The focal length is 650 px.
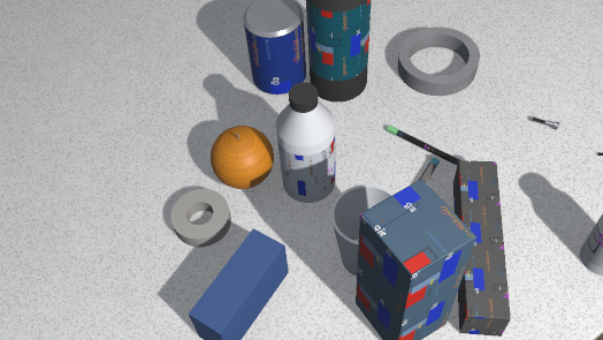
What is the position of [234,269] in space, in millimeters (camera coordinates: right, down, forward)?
(-69, 102, 657)

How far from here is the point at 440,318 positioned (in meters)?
0.648

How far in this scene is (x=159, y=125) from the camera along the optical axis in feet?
2.814

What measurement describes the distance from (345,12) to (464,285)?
32.5 cm

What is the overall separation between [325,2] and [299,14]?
0.075m

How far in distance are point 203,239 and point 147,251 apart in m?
0.071

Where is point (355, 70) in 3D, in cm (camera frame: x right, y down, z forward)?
(6.6, -12.3, 82.5)

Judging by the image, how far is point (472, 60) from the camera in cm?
86.1

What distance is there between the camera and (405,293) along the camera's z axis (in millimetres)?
543

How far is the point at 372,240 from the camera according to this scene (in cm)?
55.3

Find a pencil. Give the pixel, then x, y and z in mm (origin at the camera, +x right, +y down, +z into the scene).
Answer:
[422,144], at (147, -30, 806)

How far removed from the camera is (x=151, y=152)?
0.831m

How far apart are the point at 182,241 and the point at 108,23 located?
41.7cm

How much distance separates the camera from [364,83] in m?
0.864

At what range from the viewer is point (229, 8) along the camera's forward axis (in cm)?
98.5

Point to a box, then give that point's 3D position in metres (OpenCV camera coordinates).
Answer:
[410, 264], at (0.085, 0.075, 0.518)
